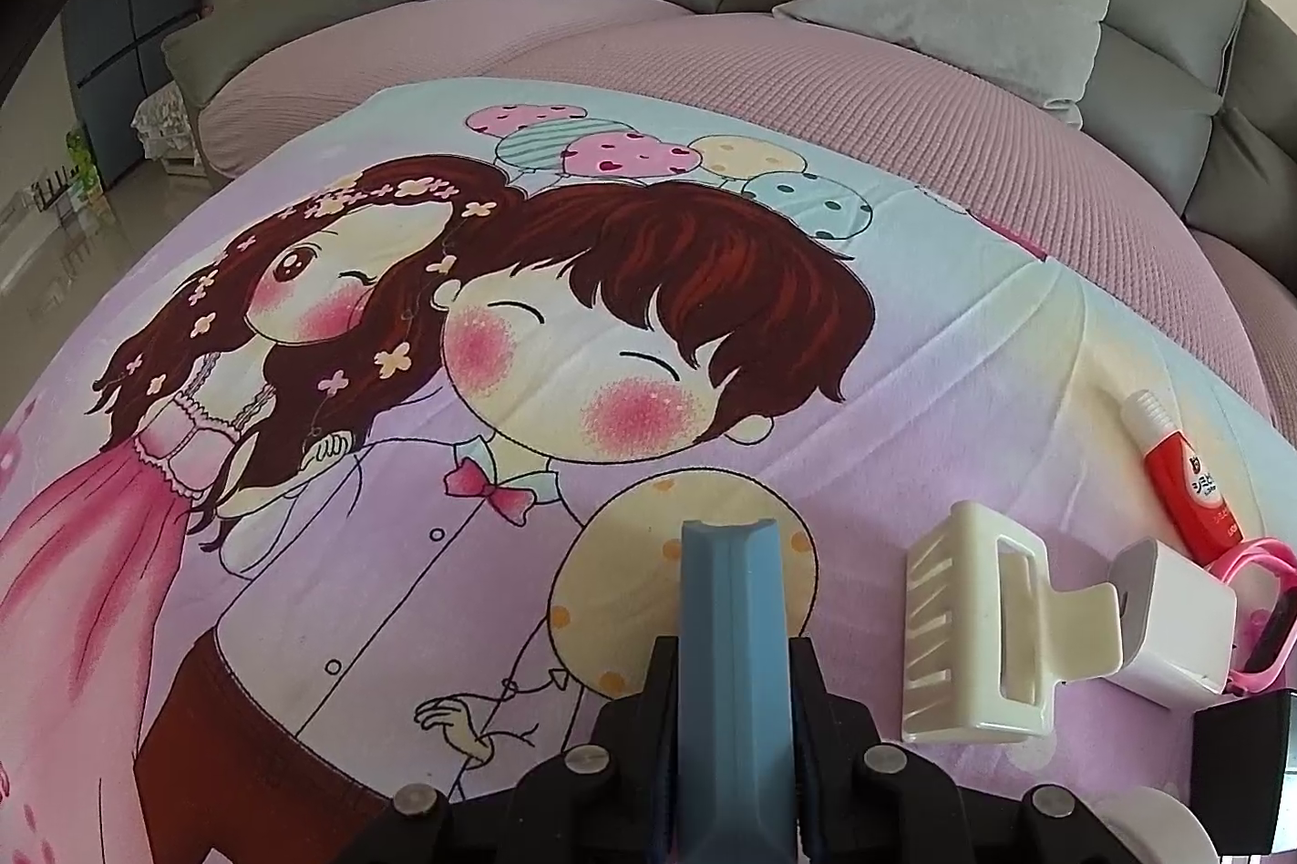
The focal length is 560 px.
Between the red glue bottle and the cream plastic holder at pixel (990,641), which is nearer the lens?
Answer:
cream plastic holder
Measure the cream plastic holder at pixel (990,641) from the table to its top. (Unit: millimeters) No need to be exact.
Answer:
28
